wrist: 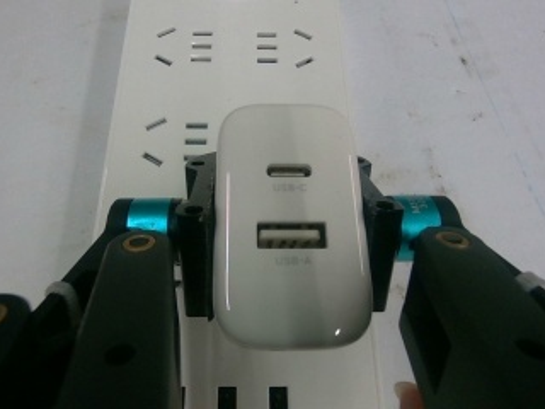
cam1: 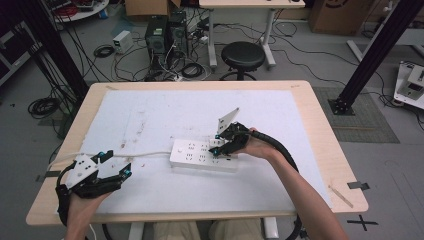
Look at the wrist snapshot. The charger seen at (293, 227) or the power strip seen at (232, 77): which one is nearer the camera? The nearer one is the charger.
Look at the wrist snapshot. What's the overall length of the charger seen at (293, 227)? around 5.9 cm
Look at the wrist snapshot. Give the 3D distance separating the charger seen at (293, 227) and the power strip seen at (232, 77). Approximately 7.4 cm.
